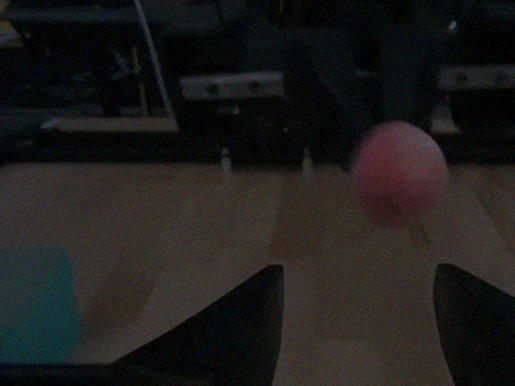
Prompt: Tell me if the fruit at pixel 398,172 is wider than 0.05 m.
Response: No.

